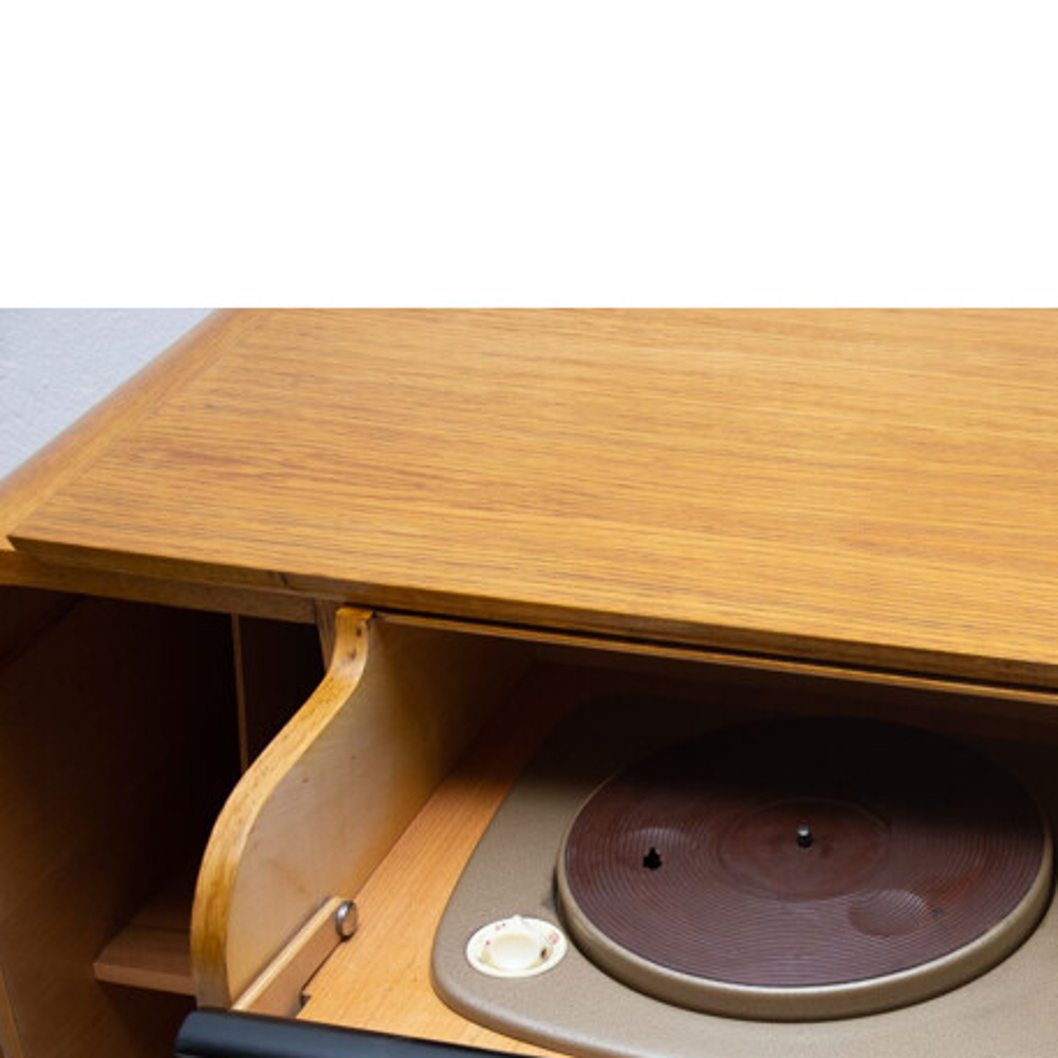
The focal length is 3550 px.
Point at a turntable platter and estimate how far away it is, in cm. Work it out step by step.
Position in the image: (804, 871)
Opposite edges: (559, 880), (1049, 857)
Apparent size = sqrt((1049 - 559)^2 + (880 - 857)^2) = 491 px
True size ≈ 24.5 cm
Depth = focal length * true size / apparent size = 3550 * 24.5 / 491 = 177.1 cm
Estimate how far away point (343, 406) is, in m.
1.85
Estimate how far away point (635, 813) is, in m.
1.81
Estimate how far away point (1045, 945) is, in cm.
174.4
